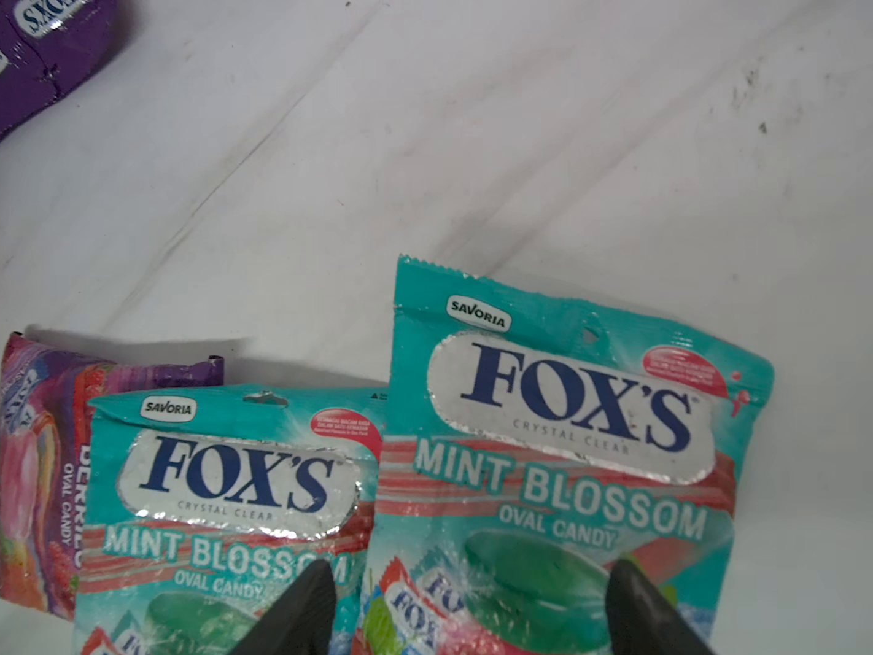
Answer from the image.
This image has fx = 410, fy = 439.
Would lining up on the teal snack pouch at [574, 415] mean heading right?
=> yes
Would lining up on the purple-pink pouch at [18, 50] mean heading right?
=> no
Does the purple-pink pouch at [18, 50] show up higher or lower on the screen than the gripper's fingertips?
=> higher
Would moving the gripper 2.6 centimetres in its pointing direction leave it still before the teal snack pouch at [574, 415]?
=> yes
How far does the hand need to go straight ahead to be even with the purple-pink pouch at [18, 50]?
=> 21.1 centimetres
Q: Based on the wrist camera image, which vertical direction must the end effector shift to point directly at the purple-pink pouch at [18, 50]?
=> up
